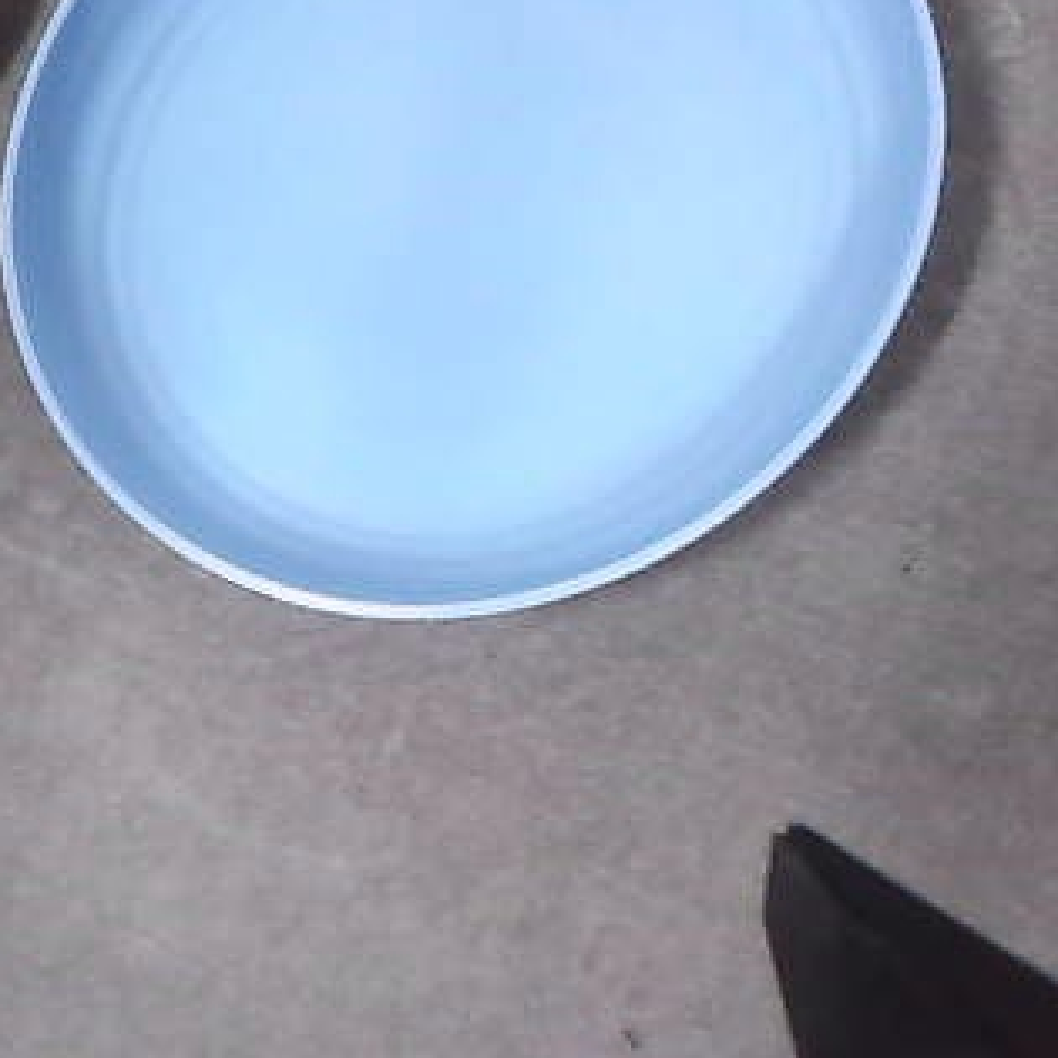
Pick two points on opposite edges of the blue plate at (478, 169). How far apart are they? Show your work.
True span ≈ 19.8 cm
Edges: (8, 176), (938, 176)
Span in the image = 938 − 8 = 930 px
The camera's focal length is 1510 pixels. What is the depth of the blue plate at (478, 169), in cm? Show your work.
Depth = focal length × true span / span in the image = 1510 × 19.8 / 930 = 32.1 cm
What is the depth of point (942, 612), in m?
0.296
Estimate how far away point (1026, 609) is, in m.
0.292
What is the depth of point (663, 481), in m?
0.306
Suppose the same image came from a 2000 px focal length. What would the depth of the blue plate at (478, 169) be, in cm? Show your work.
Depth = focal length × true span / span in the image = 2000 × 19.8 / 930 = 42.6 cm
